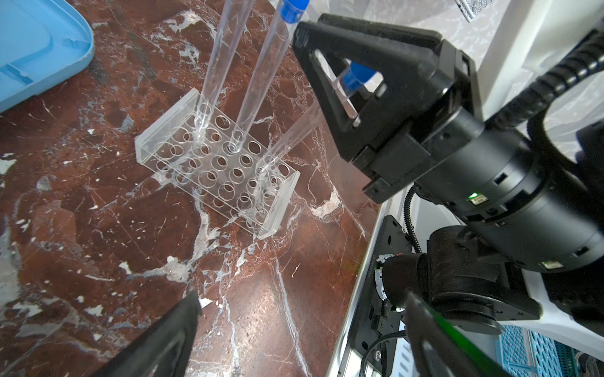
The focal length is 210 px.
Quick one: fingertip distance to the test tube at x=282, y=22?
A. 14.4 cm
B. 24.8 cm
A
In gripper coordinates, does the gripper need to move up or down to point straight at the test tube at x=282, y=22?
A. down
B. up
B
